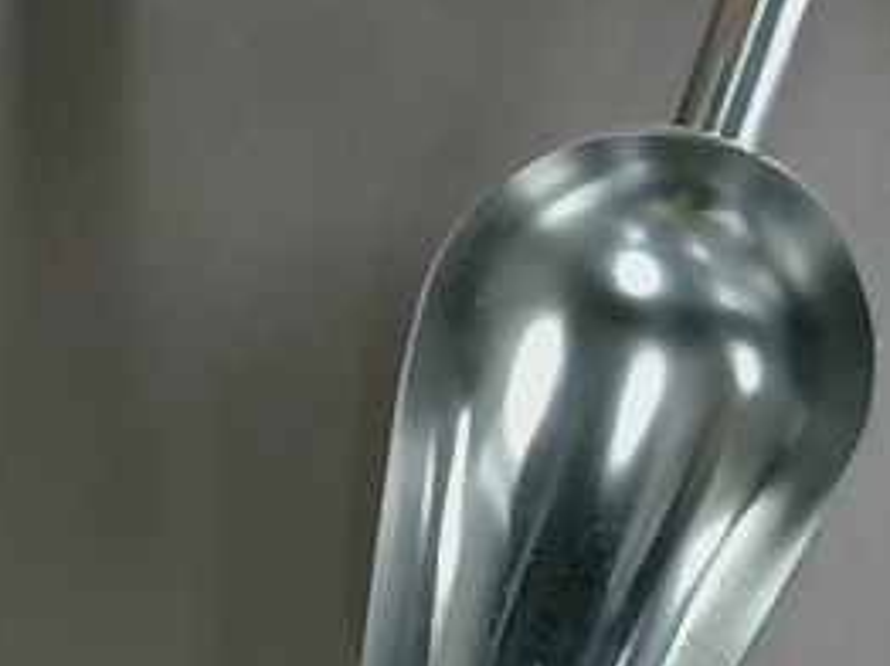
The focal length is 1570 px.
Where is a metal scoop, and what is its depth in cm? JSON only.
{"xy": [623, 480], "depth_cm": 33.3}
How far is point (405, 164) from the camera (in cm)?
36.3
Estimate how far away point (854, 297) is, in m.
0.33
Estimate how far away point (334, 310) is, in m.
0.36
